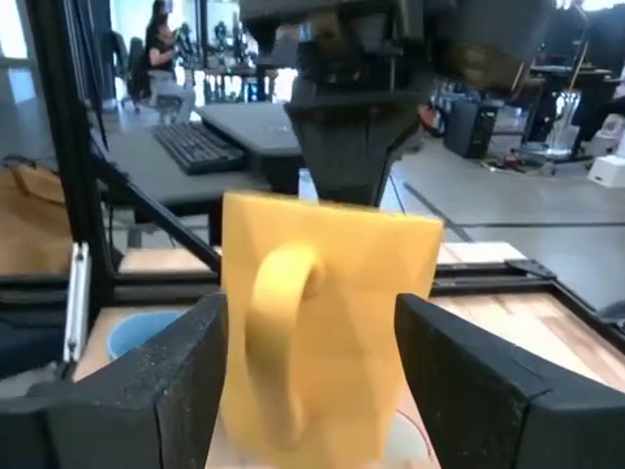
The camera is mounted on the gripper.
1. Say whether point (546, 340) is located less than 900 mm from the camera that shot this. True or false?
True.
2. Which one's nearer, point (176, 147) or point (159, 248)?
Point (159, 248).
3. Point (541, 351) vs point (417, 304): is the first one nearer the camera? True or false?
False.
